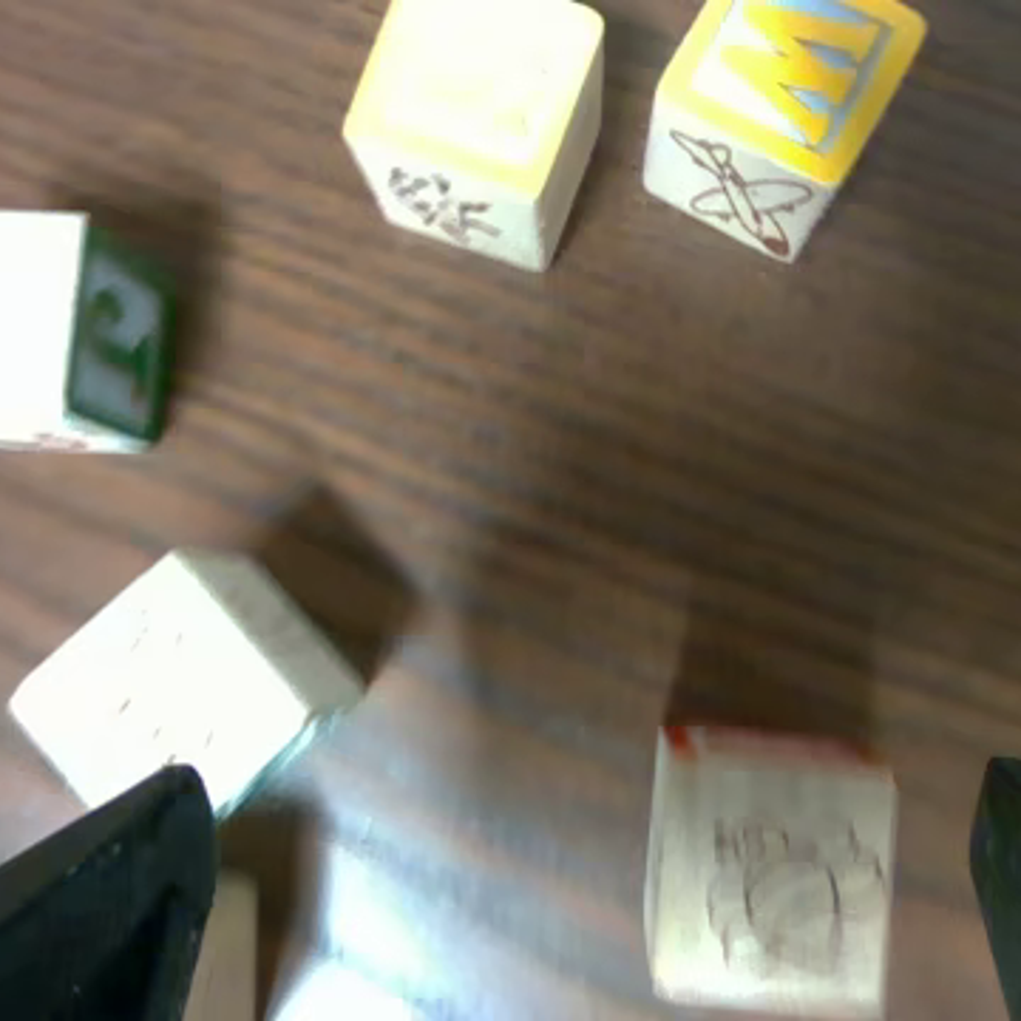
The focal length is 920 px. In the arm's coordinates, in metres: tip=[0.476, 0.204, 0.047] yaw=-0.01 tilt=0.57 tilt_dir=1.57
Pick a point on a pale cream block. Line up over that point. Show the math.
Pale cream block: pixel (775, 806)
Where the gripper would land: (577, 769)
Gap right in the image ≈ 0.027 m
Gap up in the image ≈ -0.001 m
Image right, in the arm's axes = (cos(yaw), sin(yaw)) = (cos(-0.01), sin(-0.01)) = (1.000, -0.010)
Image up, in the arm's axes = (-sin(yaw), cos(yaw)) = (0.010, 1.000)
Move = gap right * image right + gap up * image up = 0.027 * (1.000, -0.010) + (-0.001) * (0.010, 1.000) = (0.027, -0.001) m
New position = tip + move = (0.476, 0.204) + (0.027, -0.001) = (0.503, 0.203) m
Length of the move = sqrt(0.027^2 + (-0.001)^2) = 0.027 m
Lined up already (within 0.02 m)? 0.027 >= 0.02, so no
